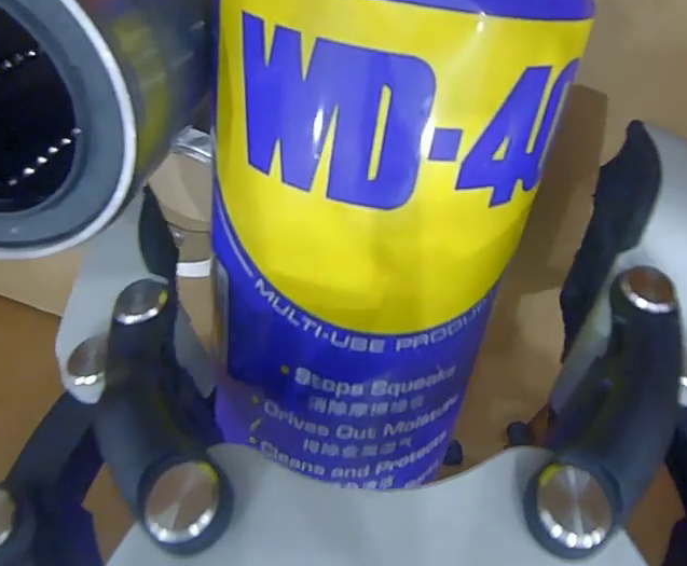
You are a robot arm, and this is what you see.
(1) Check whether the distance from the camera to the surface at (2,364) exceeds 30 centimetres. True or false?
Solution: false
